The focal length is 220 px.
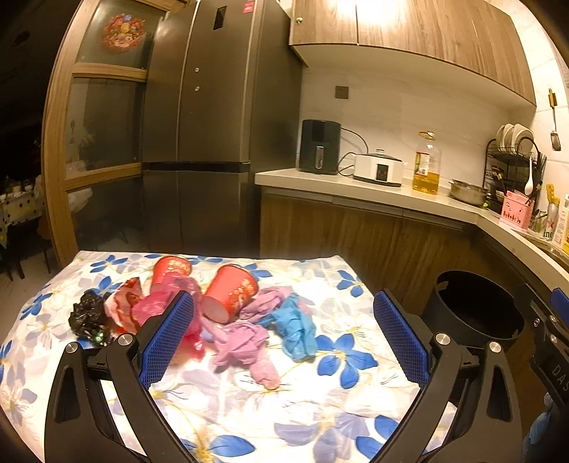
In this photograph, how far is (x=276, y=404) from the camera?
190mm

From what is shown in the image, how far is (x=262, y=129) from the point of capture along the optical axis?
899 millimetres

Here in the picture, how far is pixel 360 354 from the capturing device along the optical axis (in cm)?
26.8

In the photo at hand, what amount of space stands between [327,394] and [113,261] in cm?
52.6

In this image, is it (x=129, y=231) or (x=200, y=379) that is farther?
(x=129, y=231)

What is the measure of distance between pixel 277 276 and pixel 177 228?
2.626 ft

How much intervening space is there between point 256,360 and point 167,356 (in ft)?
0.64

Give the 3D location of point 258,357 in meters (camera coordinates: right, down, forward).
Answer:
(-0.031, 0.153, 0.240)

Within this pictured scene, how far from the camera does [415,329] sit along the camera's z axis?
0.07m

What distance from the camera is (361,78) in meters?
1.08

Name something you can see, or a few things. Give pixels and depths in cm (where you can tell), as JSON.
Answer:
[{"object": "crumpled pink glove", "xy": [245, 342], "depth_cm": 24.3}, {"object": "pink plastic bag", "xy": [157, 306], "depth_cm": 18.7}, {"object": "black crumpled bag", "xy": [87, 317]}, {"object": "red paper cup", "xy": [231, 292], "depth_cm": 30.9}, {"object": "blue-flowered cloth", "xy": [356, 363], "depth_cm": 25.2}, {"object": "blue glove", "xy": [297, 328], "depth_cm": 27.0}]

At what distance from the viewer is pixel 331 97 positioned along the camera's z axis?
3.920ft

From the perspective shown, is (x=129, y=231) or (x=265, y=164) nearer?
(x=265, y=164)

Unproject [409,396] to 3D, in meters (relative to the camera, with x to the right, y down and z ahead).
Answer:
(0.164, 0.211, 0.189)

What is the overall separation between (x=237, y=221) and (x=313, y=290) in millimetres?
553

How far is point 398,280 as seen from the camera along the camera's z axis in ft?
2.82

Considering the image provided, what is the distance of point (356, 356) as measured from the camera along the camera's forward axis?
26.5cm

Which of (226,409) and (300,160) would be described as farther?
(300,160)
